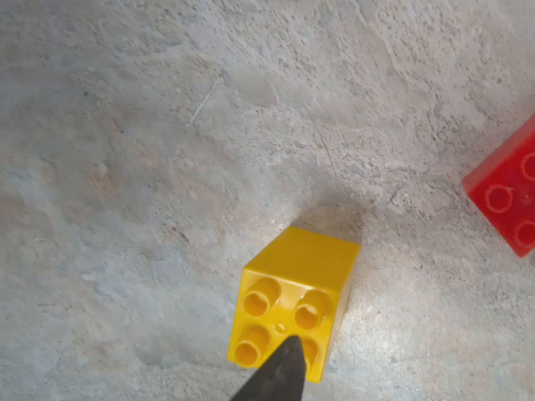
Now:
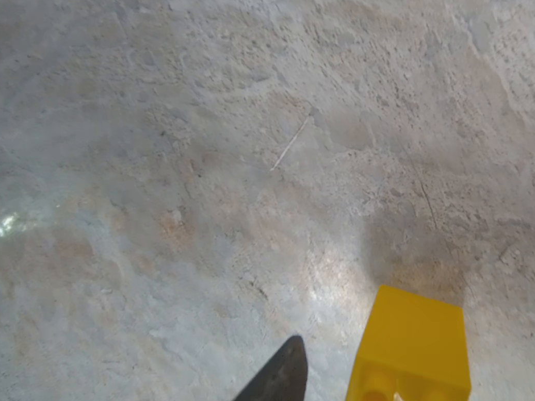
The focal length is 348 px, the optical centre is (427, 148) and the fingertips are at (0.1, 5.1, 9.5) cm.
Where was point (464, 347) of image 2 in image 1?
[352, 271]
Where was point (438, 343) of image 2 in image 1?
[324, 264]
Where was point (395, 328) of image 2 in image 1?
[288, 253]
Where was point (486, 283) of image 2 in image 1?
[380, 223]
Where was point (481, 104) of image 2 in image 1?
[369, 66]
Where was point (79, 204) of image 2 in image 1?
[9, 160]
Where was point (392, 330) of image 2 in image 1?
[281, 252]
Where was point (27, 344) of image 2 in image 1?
out of view
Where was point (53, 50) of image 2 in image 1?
out of view
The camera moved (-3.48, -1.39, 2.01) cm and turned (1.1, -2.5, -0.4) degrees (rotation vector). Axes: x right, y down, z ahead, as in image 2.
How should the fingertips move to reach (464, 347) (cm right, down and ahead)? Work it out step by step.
Match in image 1: (352, 271)
Lens distortion: small
Without the rotation = (352, 271) rotated by (-1.1, 2.5, 0.4) degrees = (366, 277)
Parallax in x = 366 - 464 = -98 px
Pixels from centre = 366 - 427 = -61 px
Depth = (focal length * move right - pixels from centre * move ahead) / parallax = (348 * (-3.48) - (-61) * 2.01) / (-98) = (-1211.04 - (-122.61)) / (-98) = -1088.43 / (-98) = 11.1 cm
Right of the camera ~ 1.2 cm
Down from the camera ~ 5.9 cm
Offset = (right, down, depth) - fingertips = (1.2, 5.9, 11.1) - (0.1, 5.1, 9.5) = (1.1, 0.8, 1.6) cm
Between the fingers? maybe
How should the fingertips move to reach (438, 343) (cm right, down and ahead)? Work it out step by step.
Match in image 1: (324, 264)
Lens distortion: small
Without the rotation = (324, 264) rotated by (-1.1, 2.5, 0.4) degrees = (339, 269)
Parallax in x = 339 - 438 = -99 px
Pixels from centre = 339 - 427 = -88 px
Depth = (focal length * move right - pixels from centre * move ahead) / parallax = (348 * (-3.48) - (-88) * 2.01) / (-99) = (-1211.04 - (-176.88)) / (-99) = -1034.16 / (-99) = 10.4 cm
Right of the camera ~ 0.3 cm
Down from the camera ~ 5.4 cm
Offset = (right, down, depth) - fingertips = (0.3, 5.4, 10.4) - (0.1, 5.1, 9.5) = (0.2, 0.3, 0.9) cm
Between the fingers? maybe
